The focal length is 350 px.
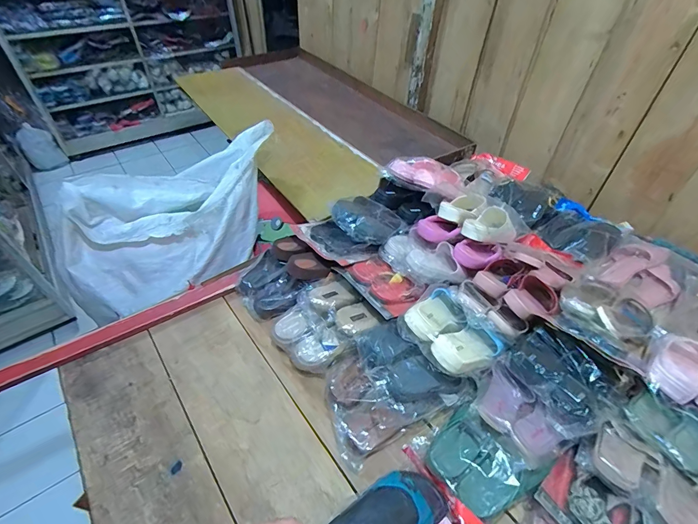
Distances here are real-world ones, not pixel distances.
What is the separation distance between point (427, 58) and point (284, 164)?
814 mm

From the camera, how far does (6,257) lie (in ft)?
4.390

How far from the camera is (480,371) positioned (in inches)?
28.97

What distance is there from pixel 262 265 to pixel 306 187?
51.3cm

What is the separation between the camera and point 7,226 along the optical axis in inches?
66.85

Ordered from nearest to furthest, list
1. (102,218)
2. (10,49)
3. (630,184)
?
(102,218)
(630,184)
(10,49)

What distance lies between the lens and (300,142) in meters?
1.516

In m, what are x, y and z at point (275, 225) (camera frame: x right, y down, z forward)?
(-0.281, -0.140, 1.351)

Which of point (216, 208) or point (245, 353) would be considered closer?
point (245, 353)

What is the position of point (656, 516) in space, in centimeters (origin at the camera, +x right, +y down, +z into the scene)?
(47.6, 39.3, 54.5)

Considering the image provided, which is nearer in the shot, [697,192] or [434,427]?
[434,427]

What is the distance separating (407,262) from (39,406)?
1457mm

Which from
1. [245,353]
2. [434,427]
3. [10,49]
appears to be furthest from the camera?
[10,49]

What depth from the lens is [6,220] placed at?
66.52 inches

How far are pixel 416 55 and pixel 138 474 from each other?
1772 mm

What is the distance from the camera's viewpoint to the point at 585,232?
1.029 metres

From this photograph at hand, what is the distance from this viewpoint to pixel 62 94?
7.089 feet

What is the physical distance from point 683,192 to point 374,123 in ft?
3.692

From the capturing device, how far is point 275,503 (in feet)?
2.014

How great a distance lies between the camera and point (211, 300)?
89.6 cm

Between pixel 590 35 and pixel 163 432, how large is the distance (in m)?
1.560

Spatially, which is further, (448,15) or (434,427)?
(448,15)

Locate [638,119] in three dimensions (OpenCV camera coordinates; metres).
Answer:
(0.874, -0.430, 1.062)
